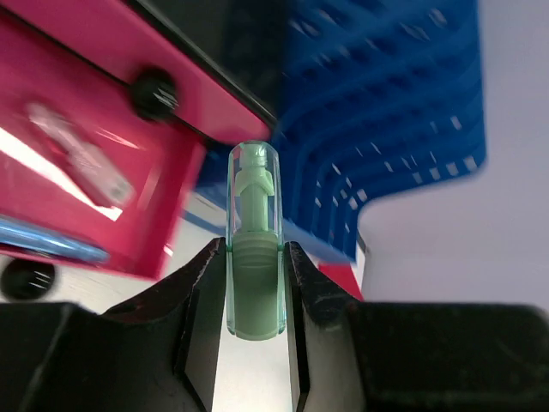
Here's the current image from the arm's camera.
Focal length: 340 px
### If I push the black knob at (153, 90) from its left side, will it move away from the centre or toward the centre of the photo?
toward the centre

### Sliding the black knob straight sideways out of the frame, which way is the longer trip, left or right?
right

